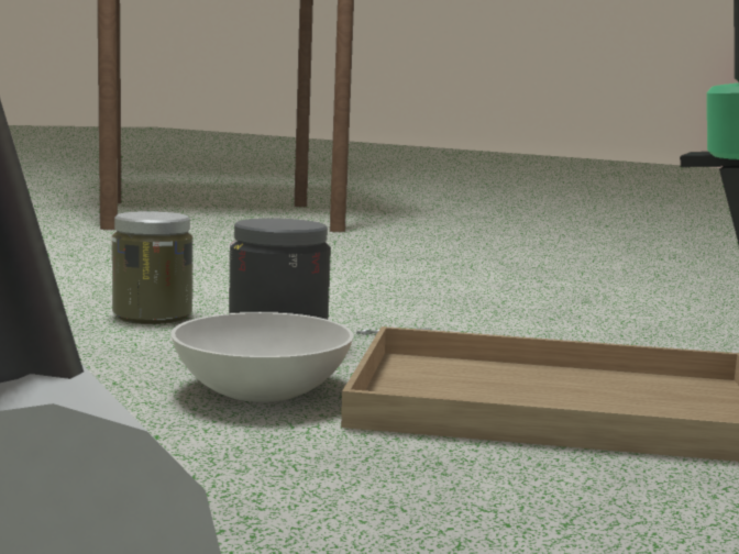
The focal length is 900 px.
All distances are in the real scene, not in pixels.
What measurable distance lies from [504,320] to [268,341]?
0.312m

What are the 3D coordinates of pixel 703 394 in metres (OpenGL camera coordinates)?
(0.269, -0.094, -0.713)

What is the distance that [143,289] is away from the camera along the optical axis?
2.844ft

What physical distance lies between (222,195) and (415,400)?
1576mm

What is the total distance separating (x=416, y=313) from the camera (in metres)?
0.971

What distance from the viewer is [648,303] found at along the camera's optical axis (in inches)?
42.35

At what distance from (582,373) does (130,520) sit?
596 mm

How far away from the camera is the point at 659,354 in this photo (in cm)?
76.1

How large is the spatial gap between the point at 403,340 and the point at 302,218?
38.87 inches

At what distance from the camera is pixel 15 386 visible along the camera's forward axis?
8.23 inches

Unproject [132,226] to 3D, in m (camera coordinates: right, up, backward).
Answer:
(-0.223, 0.047, -0.861)

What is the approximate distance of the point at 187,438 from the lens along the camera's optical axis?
1.931 ft

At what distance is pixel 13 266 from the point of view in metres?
0.216

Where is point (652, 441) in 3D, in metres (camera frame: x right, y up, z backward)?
(0.187, -0.109, -0.586)

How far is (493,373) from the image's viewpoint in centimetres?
74.9

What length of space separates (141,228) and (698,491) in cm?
55.5

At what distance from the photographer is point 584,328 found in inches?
36.88

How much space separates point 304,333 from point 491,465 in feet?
0.765
